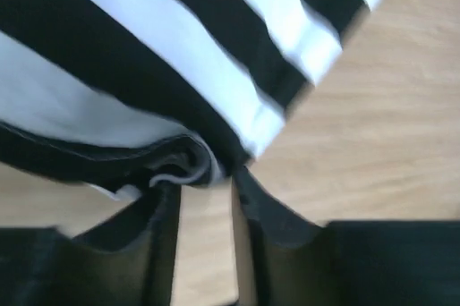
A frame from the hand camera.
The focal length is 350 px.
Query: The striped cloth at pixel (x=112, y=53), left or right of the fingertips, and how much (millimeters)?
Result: 32 mm left
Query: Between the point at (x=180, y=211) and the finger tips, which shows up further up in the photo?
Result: the finger tips
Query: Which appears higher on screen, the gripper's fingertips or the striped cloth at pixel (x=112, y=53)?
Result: the striped cloth at pixel (x=112, y=53)
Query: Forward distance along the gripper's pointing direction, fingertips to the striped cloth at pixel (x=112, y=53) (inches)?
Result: 0.7 in
